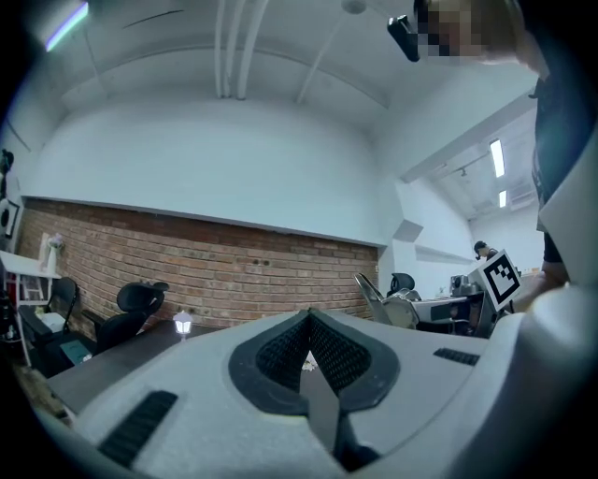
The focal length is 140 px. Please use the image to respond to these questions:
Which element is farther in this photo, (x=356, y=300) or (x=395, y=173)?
(x=395, y=173)

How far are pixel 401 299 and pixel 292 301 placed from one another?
2.761ft

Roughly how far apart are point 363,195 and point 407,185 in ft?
1.90

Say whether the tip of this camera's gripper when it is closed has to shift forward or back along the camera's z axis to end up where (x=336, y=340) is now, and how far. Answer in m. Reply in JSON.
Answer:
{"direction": "back", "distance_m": 0.036}

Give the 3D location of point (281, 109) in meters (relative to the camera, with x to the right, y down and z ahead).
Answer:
(-0.219, -1.360, 1.155)

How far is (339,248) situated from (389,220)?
563mm

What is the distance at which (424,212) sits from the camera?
5.371 feet

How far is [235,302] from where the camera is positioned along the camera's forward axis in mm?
787

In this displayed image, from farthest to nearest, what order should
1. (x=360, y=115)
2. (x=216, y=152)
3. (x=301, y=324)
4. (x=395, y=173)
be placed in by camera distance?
(x=360, y=115), (x=395, y=173), (x=216, y=152), (x=301, y=324)

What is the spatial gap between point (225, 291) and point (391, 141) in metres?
2.17

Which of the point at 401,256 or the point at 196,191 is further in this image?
the point at 401,256

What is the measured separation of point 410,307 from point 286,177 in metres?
1.02

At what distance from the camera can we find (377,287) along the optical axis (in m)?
1.21

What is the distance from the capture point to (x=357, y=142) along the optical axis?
4.801 ft

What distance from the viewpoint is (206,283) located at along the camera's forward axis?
74.9 cm

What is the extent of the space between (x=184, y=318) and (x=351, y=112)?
7.917ft

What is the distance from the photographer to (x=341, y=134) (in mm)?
1388

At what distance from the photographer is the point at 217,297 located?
75.3 centimetres

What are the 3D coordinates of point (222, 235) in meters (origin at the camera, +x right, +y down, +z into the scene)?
(-0.522, -0.032, 0.851)

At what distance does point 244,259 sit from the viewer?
2.854 ft

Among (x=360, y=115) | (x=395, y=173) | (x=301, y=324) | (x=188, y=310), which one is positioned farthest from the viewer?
(x=360, y=115)

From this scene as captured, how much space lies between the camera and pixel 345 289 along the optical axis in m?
1.08

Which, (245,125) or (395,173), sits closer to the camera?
(245,125)

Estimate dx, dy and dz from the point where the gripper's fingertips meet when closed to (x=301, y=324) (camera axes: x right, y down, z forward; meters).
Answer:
(-0.009, 0.008, -0.015)

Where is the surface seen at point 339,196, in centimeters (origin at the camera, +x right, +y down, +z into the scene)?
(30.5, -35.7, 111.8)

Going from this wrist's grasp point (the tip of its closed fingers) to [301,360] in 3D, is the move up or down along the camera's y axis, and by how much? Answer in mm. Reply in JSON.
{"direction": "down", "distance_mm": 36}

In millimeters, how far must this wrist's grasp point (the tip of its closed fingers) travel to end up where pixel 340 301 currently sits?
1066
